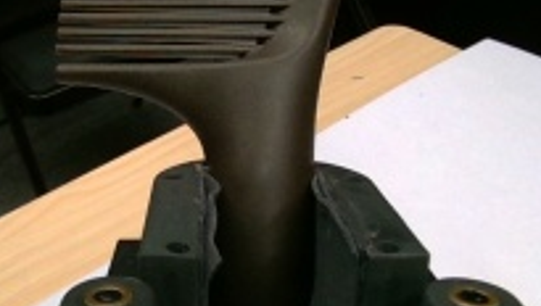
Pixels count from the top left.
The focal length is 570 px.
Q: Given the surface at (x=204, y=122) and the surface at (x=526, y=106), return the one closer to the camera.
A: the surface at (x=204, y=122)
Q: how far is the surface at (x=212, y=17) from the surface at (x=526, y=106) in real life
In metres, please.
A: 0.411 metres
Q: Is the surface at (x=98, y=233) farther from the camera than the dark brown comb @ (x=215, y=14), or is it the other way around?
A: the surface at (x=98, y=233)
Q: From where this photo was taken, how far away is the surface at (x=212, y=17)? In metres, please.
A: 0.101 metres
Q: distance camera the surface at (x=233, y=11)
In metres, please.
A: 0.102 metres
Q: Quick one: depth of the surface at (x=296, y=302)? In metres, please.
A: 0.100 metres
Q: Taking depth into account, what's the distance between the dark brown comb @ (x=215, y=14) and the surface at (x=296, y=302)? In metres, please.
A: 0.052 metres
